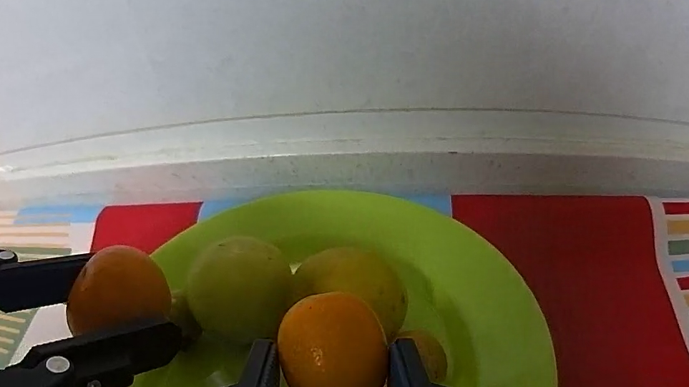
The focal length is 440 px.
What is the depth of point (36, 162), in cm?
30.3
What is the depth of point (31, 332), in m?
0.227
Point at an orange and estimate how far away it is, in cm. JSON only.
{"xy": [332, 342], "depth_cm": 10.9}
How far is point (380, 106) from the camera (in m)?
0.246
